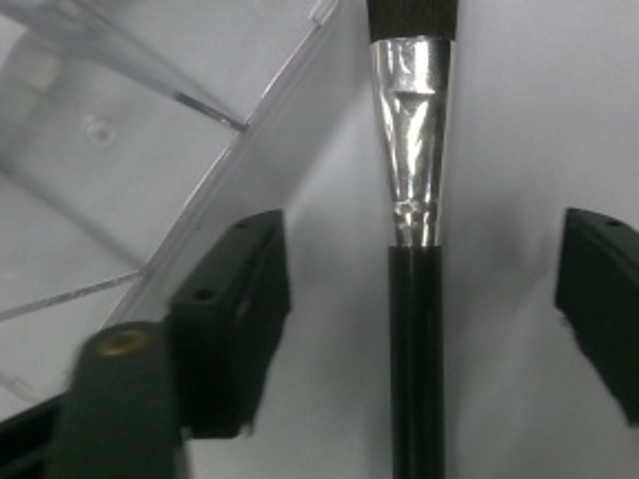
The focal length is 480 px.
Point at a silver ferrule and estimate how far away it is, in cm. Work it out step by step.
Position in the image: (413, 58)
Edge pixels: (397, 243), (413, 39)
Size in the image = √((413 - 397)² + (243 - 39)²) = 205 px
Actual size ≈ 4.5 cm
Depth = focal length · actual size / size in the image = 480 · 4.5 / 205 = 10.5 cm
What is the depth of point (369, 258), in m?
0.113
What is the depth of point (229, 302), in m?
0.067
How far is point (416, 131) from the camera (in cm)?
10.7
